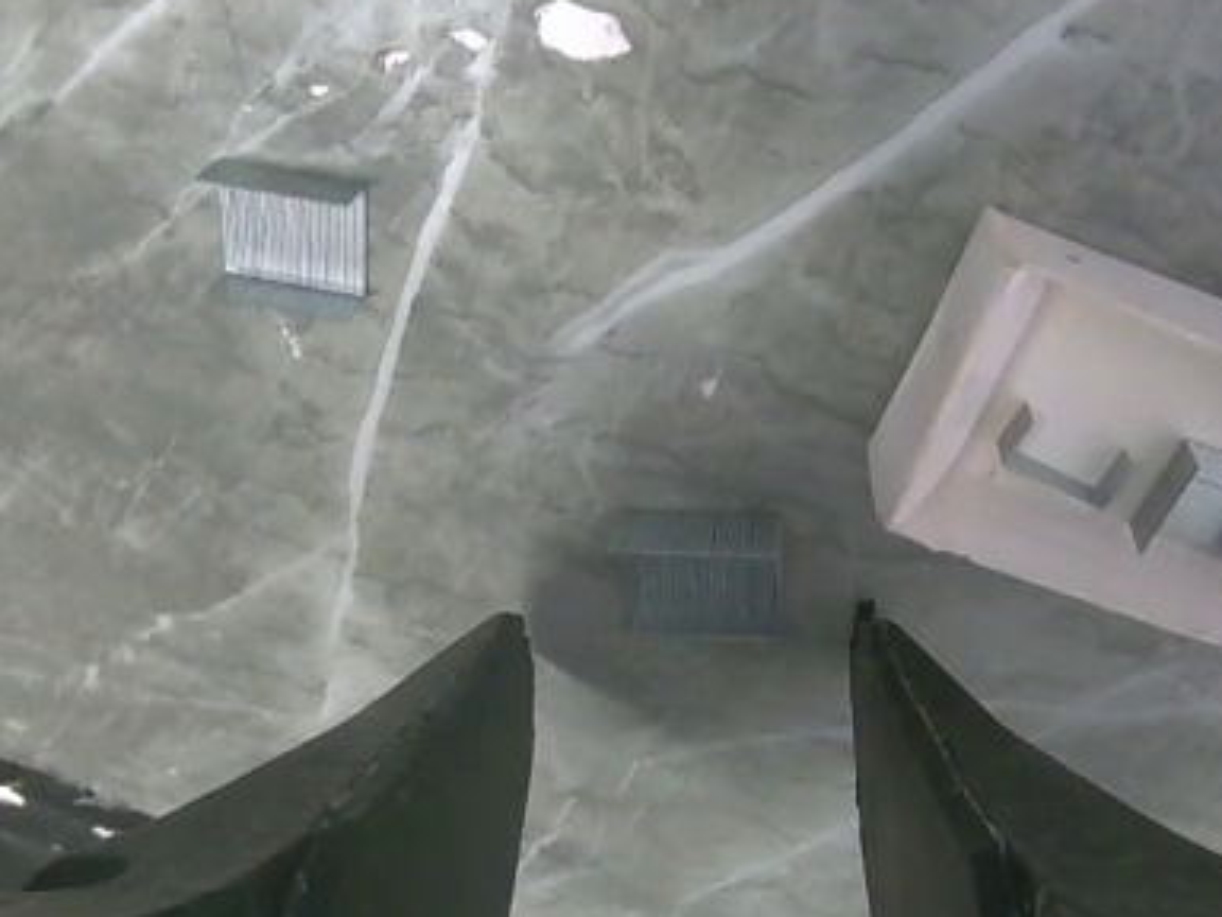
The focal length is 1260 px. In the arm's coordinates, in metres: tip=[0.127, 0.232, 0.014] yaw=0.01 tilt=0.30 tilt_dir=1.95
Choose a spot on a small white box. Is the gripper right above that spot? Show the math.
Small white box: pixel (1074, 370)
Where the gripper would land: (689, 642)
Error right in the picture ≈ 0.040 m
Error up in the picture ≈ 0.038 m
Picture right, in the arm's axes = (cos(yaw), sin(yaw)) = (cos(0.01), sin(0.01)) = (1.000, 0.010)
Picture up, in the arm's axes = (-sin(yaw), cos(yaw)) = (-0.010, 1.000)
Move = error right × picture right + error up × picture up = 0.040 × (1.000, 0.010) + 0.038 × (-0.010, 1.000) = (0.040, 0.038) m
Target = tip + move = (0.127, 0.232) + (0.040, 0.038) = (0.167, 0.270) m
Length of the move = √(0.040² + 0.038²) = 0.055 m
Lined up (within 0.02 m)? 0.055 ≥ 0.02, so no
